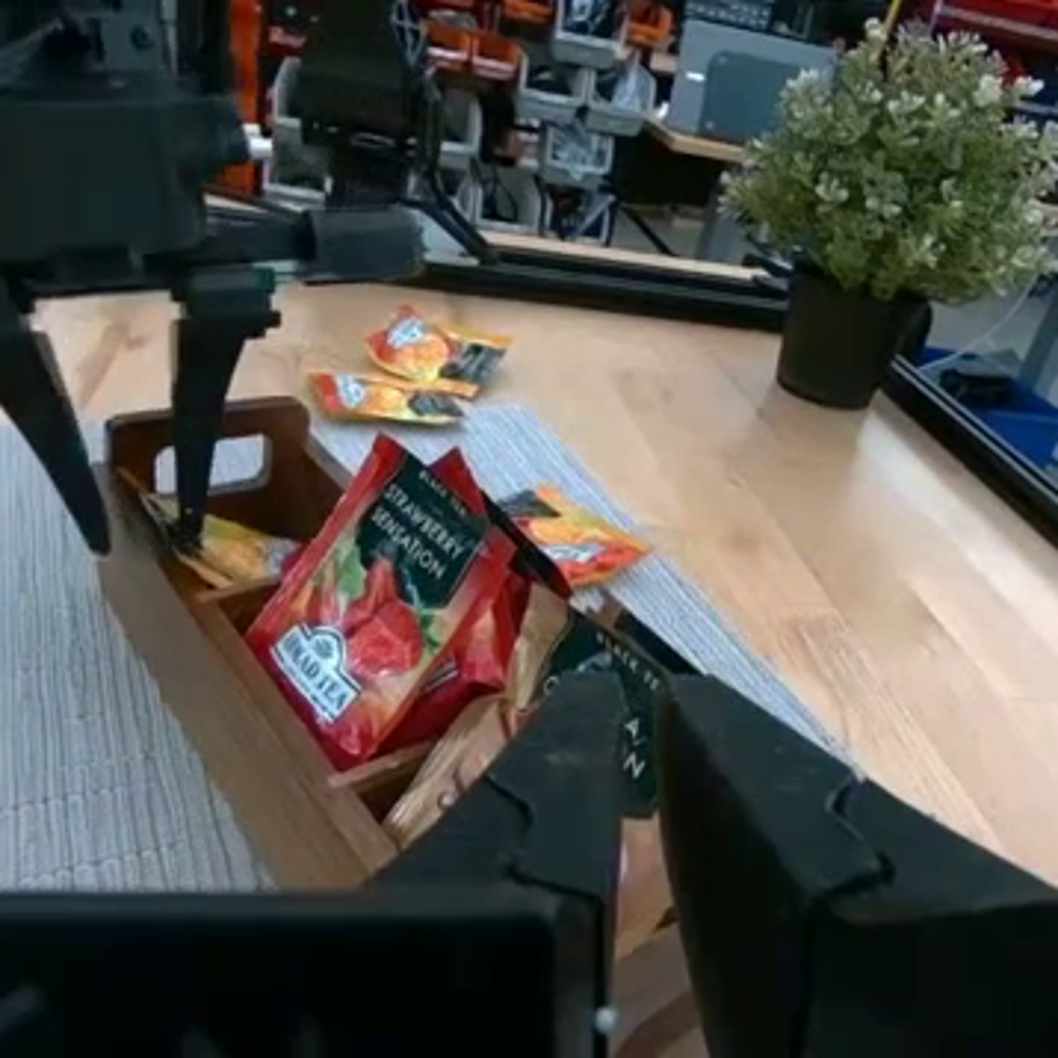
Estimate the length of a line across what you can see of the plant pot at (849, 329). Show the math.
Real span ≈ 7.1 cm
Opposite edges: (784, 326), (895, 357)
Span in the image = √((895 - 784)² + (357 - 326)²) = 115 px
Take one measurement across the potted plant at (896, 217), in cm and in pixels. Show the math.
Real span ≈ 15.8 cm
Opposite edges: (795, 78), (957, 300)
Span in the image = √((957 - 795)² + (300 - 78)²) = 275 px
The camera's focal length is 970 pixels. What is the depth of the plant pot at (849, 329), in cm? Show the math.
Distance from the camera = focal length × real span / span in the image = 970 × 7.1 / 115 = 59.9 cm
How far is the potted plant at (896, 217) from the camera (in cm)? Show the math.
Distance from the camera = focal length × real span / span in the image = 970 × 15.8 / 275 = 55.7 cm
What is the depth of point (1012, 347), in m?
3.11
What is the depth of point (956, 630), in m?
0.42
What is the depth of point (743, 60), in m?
1.97
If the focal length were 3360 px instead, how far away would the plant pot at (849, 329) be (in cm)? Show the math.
Distance from the camera = focal length × real span / span in the image = 3360 × 7.1 / 115 = 207.4 cm
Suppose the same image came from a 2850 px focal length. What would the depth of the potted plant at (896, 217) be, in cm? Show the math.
Distance from the camera = focal length × real span / span in the image = 2850 × 15.8 / 275 = 163.7 cm
